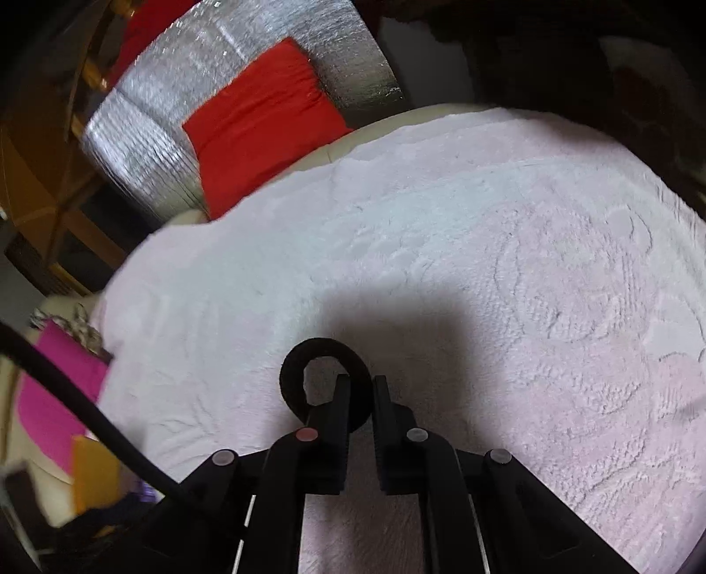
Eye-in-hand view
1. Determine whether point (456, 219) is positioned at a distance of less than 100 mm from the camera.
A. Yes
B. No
B. No
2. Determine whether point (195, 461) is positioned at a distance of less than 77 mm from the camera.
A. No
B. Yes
A. No
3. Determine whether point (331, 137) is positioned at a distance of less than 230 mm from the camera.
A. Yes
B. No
B. No
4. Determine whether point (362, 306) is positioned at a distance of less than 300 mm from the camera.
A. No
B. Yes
B. Yes
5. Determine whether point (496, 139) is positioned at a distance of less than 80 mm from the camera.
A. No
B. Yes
A. No
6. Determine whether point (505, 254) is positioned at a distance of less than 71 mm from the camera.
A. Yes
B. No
B. No
